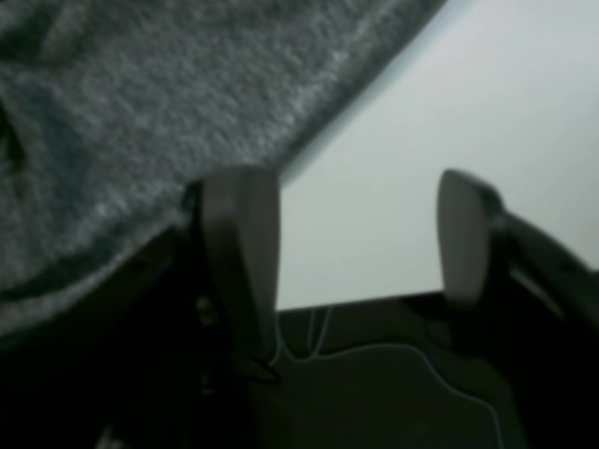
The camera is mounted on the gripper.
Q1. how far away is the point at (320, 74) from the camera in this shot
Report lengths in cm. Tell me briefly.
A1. The depth of the point at (320, 74) is 16.8 cm.

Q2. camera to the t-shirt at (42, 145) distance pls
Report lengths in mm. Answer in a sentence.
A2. In this image, the depth of the t-shirt at (42, 145) is roughly 168 mm.

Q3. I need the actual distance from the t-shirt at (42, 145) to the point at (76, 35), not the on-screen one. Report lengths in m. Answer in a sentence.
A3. A straight line from the t-shirt at (42, 145) to the point at (76, 35) would be 0.043 m long.

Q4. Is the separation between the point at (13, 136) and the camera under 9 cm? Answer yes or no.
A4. No

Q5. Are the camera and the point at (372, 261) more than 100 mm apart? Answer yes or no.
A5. Yes

